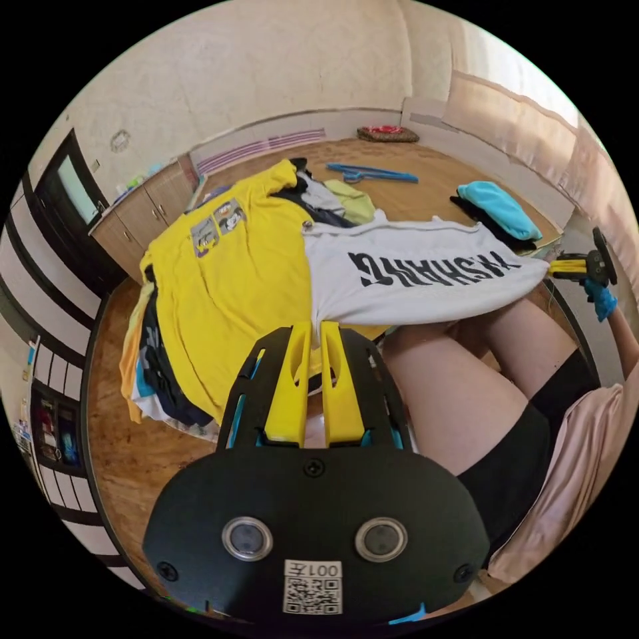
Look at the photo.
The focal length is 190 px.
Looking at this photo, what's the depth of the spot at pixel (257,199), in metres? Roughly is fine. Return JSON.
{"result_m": 0.41}
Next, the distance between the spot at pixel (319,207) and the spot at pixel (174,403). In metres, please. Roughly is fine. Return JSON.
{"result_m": 0.57}
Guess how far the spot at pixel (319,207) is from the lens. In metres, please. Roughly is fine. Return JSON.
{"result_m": 0.45}
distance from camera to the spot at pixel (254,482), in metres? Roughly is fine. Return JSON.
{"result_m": 0.04}
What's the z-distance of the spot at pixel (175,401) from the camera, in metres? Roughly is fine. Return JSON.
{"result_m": 0.27}
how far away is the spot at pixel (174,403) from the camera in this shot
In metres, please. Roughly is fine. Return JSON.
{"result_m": 0.27}
